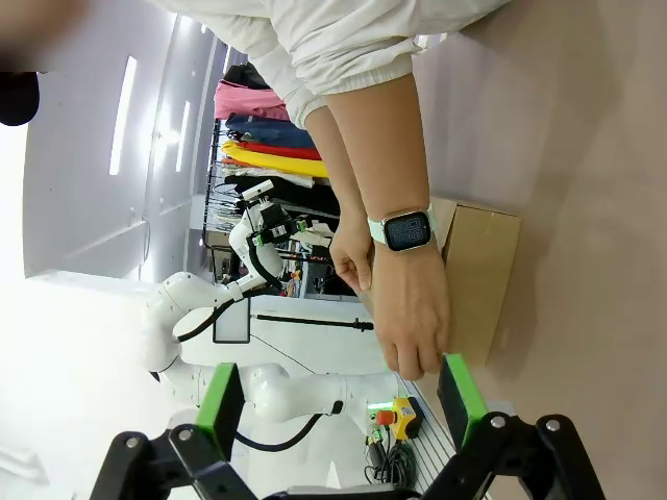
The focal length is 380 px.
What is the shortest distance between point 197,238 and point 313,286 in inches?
165.11

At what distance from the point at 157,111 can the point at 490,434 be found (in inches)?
176.55

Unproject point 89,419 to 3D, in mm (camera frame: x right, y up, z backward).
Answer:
(-1411, -932, -1712)

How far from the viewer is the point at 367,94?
1.122 ft

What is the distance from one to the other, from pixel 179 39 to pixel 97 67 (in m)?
2.057

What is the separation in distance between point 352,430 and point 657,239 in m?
1.265

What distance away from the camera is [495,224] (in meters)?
0.372

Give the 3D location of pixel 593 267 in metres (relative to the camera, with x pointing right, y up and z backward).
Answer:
(0.221, -0.008, -0.270)

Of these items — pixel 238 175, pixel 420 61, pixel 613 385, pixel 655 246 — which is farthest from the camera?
pixel 238 175

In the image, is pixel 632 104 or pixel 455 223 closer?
pixel 632 104

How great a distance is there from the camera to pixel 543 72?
1.096 feet

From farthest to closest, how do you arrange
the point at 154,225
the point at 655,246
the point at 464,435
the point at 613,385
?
the point at 154,225 > the point at 613,385 > the point at 655,246 > the point at 464,435

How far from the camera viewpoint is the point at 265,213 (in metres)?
0.858

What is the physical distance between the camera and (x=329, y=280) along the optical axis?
11.371 ft

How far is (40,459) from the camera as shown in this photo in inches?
68.79

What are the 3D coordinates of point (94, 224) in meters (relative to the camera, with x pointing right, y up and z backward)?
(-1.961, 0.269, -2.656)

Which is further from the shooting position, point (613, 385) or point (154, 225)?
point (154, 225)

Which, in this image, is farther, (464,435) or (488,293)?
(488,293)

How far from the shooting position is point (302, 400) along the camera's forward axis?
0.911 metres

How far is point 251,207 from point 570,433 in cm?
86.2

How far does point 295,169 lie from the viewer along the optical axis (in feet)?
6.072

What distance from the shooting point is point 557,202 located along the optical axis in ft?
1.056

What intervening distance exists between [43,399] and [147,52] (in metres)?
3.156
